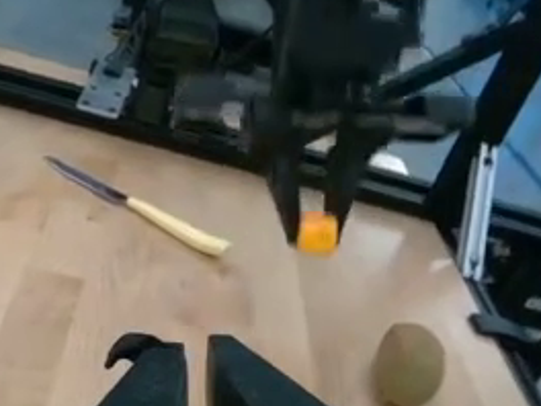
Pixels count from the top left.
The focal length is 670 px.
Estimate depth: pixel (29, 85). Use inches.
Somewhere near 29.9 in.
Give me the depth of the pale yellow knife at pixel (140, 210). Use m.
0.619 m.
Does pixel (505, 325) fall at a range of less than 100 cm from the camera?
yes
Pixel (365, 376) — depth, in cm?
Roughly 53.2 cm from the viewpoint.
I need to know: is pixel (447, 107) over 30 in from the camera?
no
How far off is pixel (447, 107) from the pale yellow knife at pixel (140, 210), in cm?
Just about 29.9 cm.
